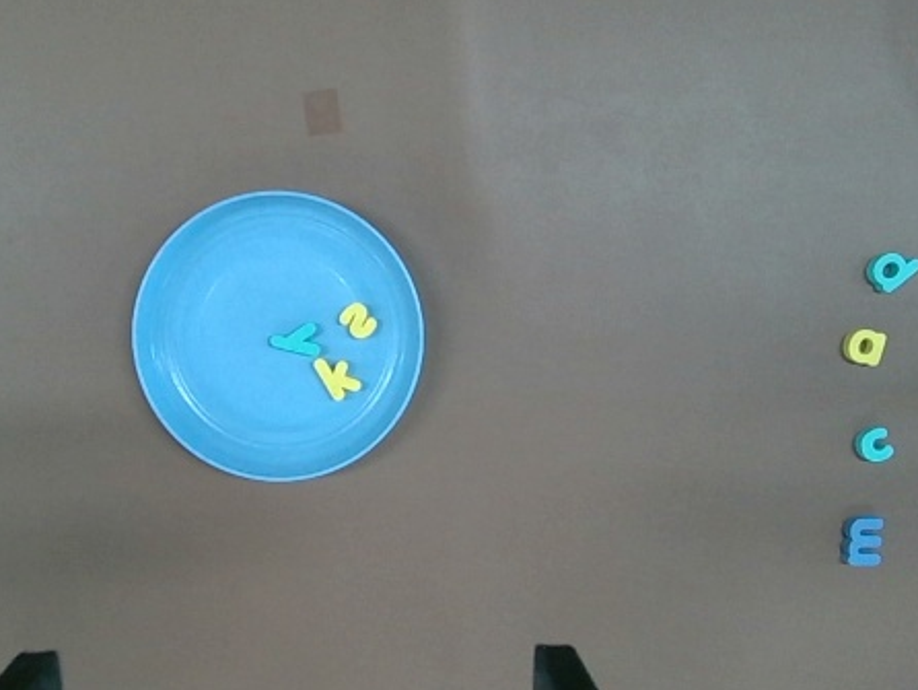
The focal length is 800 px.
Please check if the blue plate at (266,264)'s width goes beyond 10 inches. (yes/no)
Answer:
No.
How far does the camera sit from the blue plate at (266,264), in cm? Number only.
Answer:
55.6
